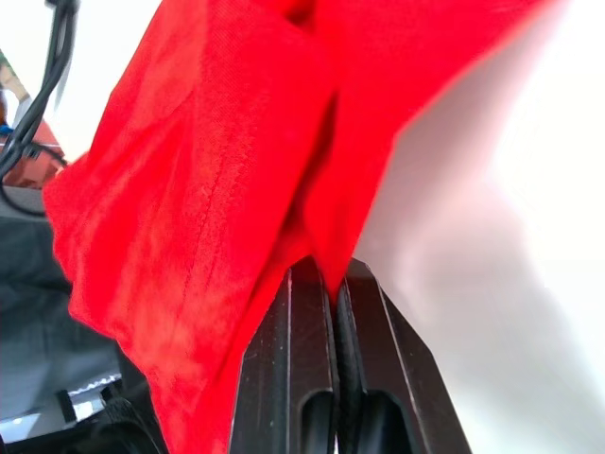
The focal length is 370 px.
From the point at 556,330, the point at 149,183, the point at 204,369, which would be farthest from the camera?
the point at 149,183

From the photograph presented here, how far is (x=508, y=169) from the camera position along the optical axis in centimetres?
8.1

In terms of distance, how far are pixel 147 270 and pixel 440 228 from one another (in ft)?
0.34

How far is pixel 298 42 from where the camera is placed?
0.08 m

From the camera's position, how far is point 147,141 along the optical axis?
128 mm

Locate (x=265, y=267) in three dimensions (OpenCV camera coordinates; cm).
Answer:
(-1.0, 1.0, 9.1)

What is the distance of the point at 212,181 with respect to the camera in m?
0.09

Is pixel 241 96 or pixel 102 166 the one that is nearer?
pixel 241 96

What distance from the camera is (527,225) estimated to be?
0.264 ft

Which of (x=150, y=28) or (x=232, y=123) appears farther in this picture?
(x=150, y=28)

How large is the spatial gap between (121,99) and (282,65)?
9.9 cm

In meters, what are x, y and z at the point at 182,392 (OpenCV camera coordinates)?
(-0.036, 0.050, 0.110)

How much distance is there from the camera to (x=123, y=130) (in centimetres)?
14.8

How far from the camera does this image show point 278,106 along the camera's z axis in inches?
3.31

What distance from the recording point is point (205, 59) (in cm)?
9.0

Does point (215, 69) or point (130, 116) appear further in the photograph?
point (130, 116)

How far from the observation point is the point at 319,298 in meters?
0.07

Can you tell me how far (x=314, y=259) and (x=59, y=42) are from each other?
0.877 ft

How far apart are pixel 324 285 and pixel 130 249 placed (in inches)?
4.00

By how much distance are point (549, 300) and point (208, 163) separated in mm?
82

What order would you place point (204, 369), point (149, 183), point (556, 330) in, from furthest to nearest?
point (149, 183)
point (204, 369)
point (556, 330)

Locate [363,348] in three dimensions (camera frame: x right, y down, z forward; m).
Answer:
(0.010, 0.020, 0.061)
